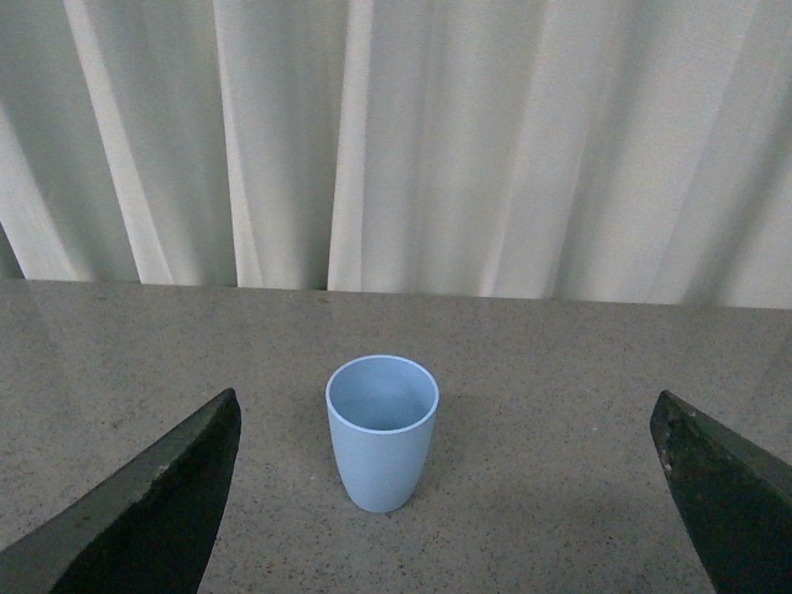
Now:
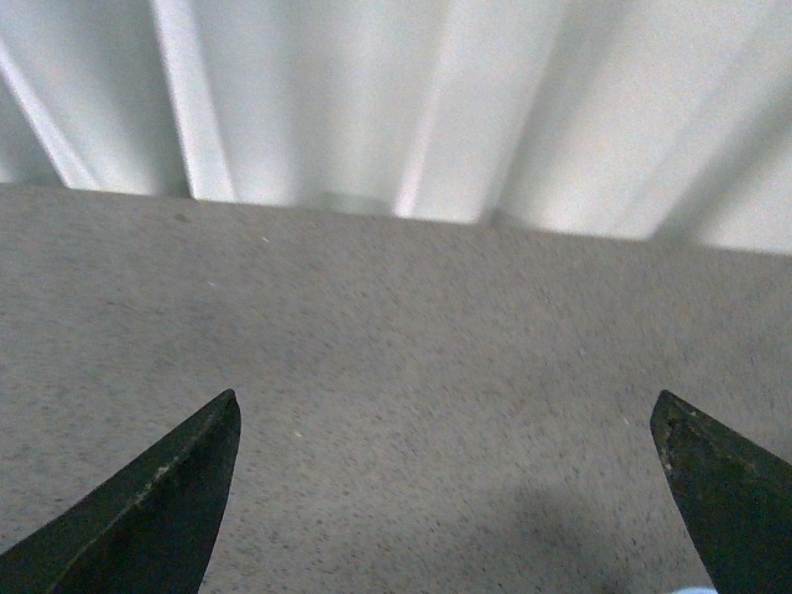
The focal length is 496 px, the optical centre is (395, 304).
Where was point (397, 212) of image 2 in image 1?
[482, 292]
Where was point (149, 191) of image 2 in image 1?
[296, 286]
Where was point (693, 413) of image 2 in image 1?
on the gripper
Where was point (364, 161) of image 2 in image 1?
[455, 256]
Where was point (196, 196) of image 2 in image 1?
[332, 288]
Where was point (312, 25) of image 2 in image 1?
[428, 163]
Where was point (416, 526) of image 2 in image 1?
[545, 479]
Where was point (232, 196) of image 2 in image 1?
[359, 287]
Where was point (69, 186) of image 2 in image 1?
[241, 285]
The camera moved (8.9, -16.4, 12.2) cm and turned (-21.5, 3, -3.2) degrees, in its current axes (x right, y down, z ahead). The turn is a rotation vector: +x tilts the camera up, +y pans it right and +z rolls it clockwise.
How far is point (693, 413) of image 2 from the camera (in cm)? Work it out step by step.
In image 1: it moves with the camera, so can't triangulate
Estimated depth ≈ 8.9 cm
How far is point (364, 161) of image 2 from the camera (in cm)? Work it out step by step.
In image 1: (455, 256)
Lens distortion: small
Corrected for the turn = (455, 256) rotated by (21.5, -3, 3.2) degrees = (442, 55)
Disparity in y = 55 - 161 = -106 px
Pixels from centre = 55 - 304 = -249 px
Depth = (focal length * move down - pixels from centre * move ahead) / disparity = (496 * (-16.4) - (-249) * 12.2) / (-106) = (-8134.4 - (-3037.8)) / (-106) = -5096.6 / (-106) = 48.1 cm
